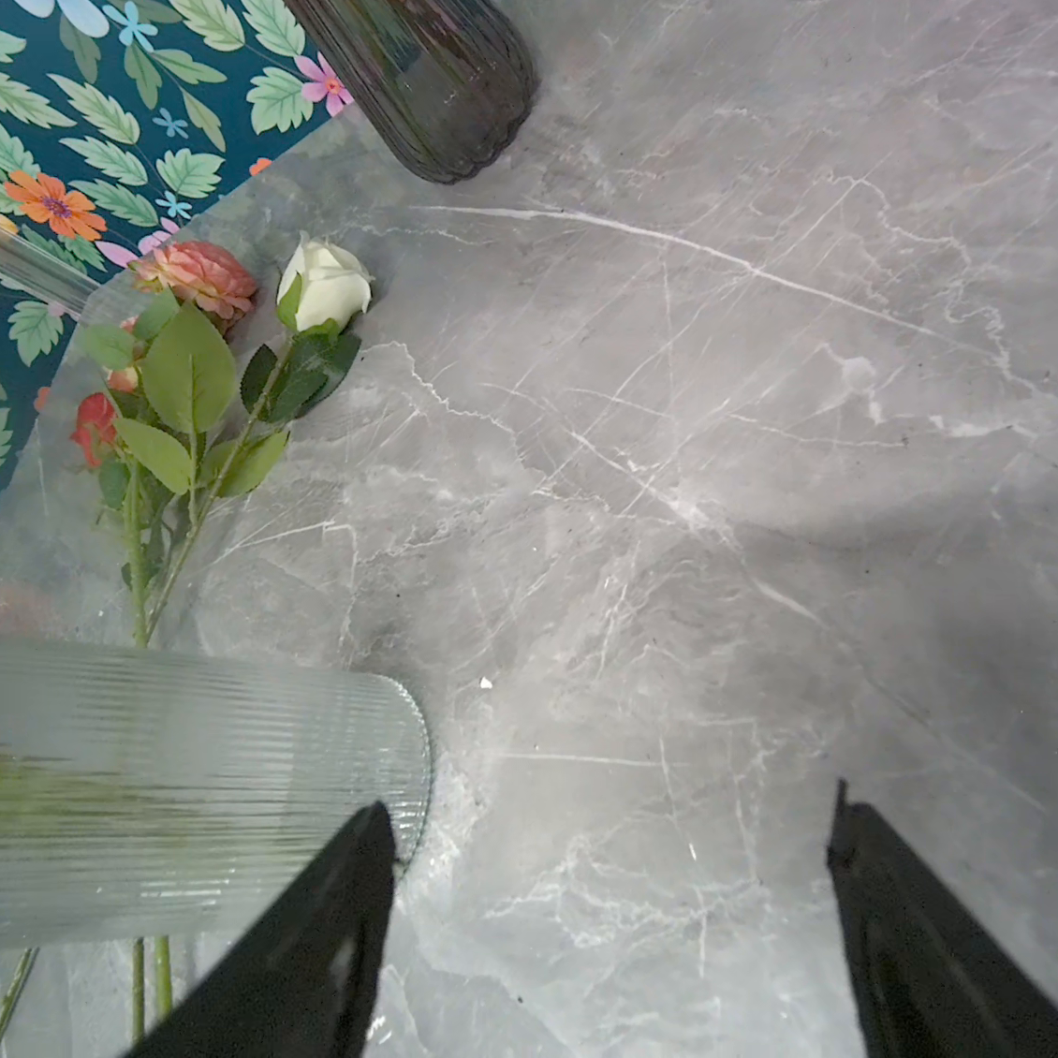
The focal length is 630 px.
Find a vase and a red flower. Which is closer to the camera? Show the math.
Vase: pixel (426, 53), depth ≈ 33.7 cm
Red flower: pixel (95, 423), depth ≈ 45.5 cm
Comparison: 33.7 < 45.5
Answer: vase
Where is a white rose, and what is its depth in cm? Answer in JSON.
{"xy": [338, 291], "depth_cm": 37.6}
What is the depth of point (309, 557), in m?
0.338
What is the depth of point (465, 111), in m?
0.363
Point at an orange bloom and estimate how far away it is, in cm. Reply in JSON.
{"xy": [51, 205], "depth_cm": 68.3}
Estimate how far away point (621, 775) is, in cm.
20.7
